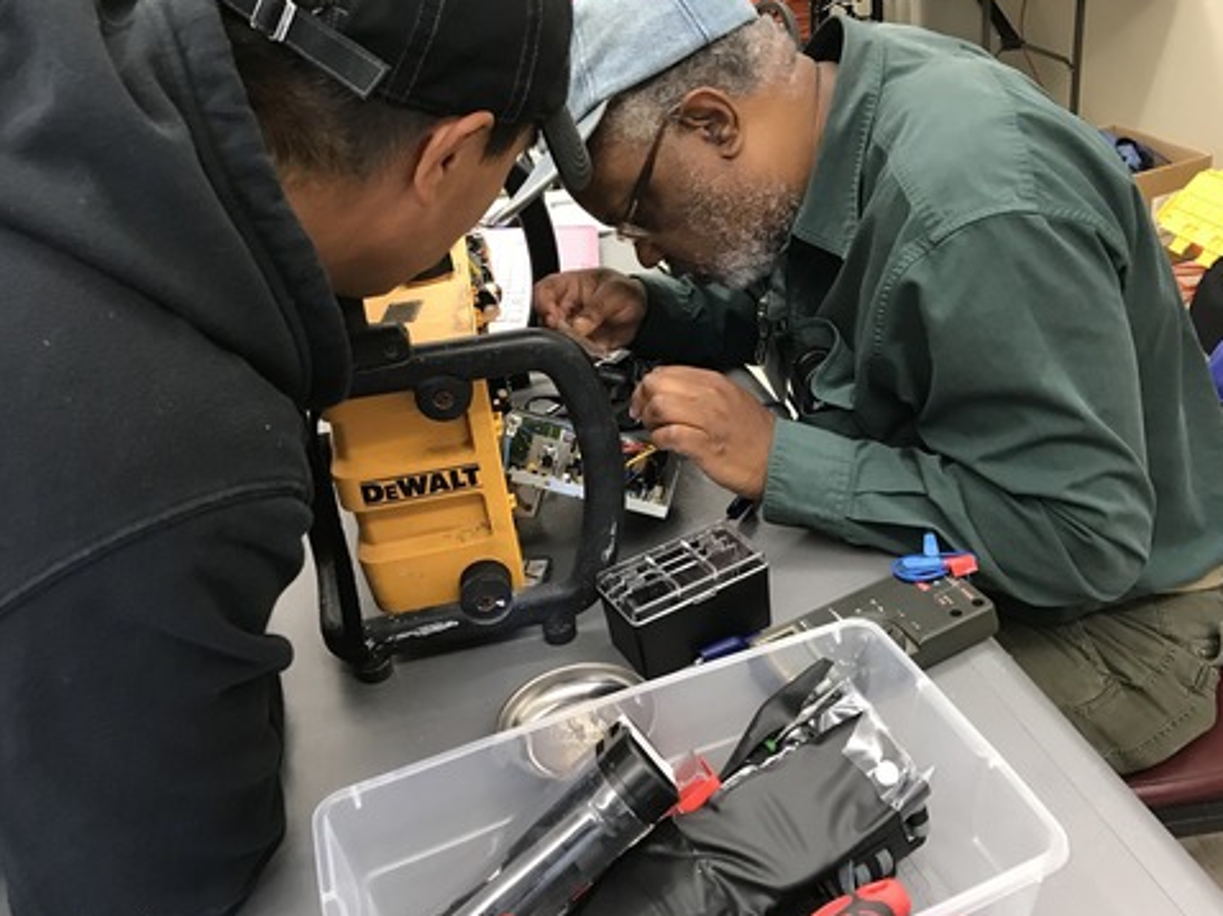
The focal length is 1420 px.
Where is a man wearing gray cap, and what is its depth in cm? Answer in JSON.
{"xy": [919, 326], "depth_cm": 113.3}
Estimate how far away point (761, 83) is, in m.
1.281
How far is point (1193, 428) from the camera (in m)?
1.260
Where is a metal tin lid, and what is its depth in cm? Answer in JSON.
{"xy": [579, 722], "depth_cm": 94.4}
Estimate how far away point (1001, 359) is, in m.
1.069
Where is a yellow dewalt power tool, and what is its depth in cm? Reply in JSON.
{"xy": [449, 474], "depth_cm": 104.6}
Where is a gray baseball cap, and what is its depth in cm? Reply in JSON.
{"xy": [633, 47], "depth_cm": 123.5}
